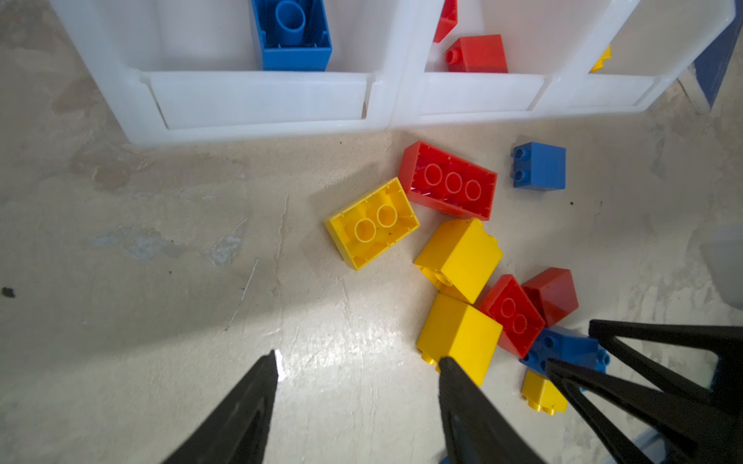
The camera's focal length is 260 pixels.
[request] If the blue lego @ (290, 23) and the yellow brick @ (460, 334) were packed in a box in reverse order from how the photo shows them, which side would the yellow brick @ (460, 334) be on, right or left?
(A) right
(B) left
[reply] B
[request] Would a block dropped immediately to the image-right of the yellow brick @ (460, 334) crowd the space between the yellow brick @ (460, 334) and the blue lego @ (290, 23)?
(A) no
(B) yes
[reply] A
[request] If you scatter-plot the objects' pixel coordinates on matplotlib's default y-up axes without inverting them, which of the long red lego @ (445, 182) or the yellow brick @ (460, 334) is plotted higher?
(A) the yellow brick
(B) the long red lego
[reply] A
